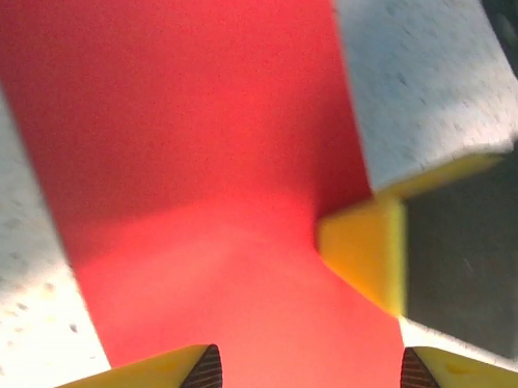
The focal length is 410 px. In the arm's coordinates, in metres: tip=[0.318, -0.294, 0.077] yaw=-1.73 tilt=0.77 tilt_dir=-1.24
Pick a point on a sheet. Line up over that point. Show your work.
Sheet: at (181, 125)
Where the gripper would land: (200, 298)
Gap right in the picture ≈ -0.004 m
Gap up in the picture ≈ 0.058 m
Picture right, in the arm's axes = (cos(yaw), sin(yaw)) = (cos(-1.73), sin(-1.73)) = (-0.159, -0.987)
Picture up, in the arm's axes = (-sin(yaw), cos(yaw)) = (0.987, -0.159)
Move = gap right * picture right + gap up * picture up = -0.004 * (-0.159, -0.987) + 0.058 * (0.987, -0.159) = (0.058, -0.005) m
New position = tip + move = (0.318, -0.294) + (0.058, -0.005) = (0.376, -0.299) m
Distance to move = sqrt(0.058^2 + (-0.005)^2) = 0.058 m
Lined up to begin with (within 0.02 m)? 0.058 >= 0.02, so no
